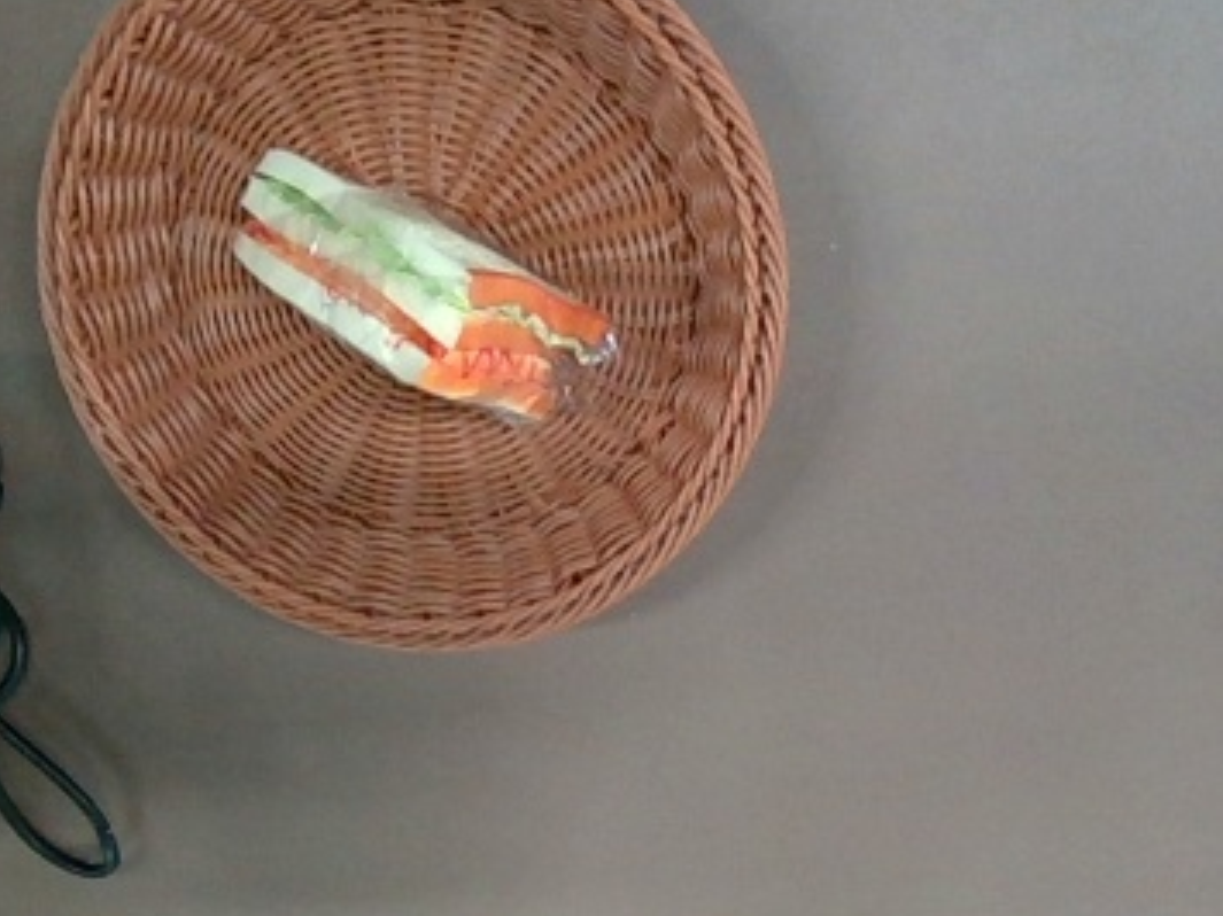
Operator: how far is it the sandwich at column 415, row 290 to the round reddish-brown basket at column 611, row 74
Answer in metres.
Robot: approx. 0.137m
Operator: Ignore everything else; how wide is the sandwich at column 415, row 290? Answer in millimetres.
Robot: approx. 53mm
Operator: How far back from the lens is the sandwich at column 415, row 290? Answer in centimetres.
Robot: approx. 45.8cm
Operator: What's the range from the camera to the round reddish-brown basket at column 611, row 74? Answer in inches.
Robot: approx. 20.7in
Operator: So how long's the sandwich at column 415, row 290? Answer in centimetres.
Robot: approx. 14.4cm
